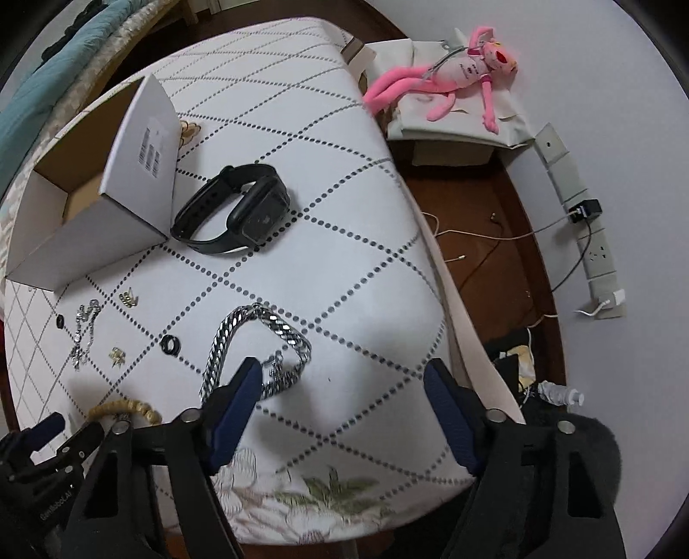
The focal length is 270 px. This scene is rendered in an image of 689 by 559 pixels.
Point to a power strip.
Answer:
(598, 254)

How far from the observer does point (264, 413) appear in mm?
139

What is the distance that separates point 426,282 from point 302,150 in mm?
124

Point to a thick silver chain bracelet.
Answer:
(258, 348)

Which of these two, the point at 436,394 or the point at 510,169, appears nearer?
the point at 436,394

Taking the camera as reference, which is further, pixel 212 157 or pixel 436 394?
pixel 212 157

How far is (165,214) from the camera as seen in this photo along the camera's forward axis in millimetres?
149

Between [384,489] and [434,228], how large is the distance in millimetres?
610

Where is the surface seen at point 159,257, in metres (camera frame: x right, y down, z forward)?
(-0.128, -0.024, 0.153)

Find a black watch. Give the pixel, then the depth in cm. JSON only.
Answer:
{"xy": [234, 214], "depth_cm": 12.5}

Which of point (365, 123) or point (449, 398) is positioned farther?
point (365, 123)

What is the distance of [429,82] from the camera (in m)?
0.474

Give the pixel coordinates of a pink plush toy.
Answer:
[456,72]

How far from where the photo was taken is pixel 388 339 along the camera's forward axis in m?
0.146

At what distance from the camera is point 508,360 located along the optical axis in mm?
527

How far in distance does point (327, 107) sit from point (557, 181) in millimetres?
565

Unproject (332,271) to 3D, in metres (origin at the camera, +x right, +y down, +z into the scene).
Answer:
(-0.006, -0.012, 0.152)

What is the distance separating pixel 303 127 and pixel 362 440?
21.6 centimetres

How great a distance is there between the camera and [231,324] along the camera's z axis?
0.481ft

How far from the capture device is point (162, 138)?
5.52 inches

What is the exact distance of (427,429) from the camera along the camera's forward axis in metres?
0.137
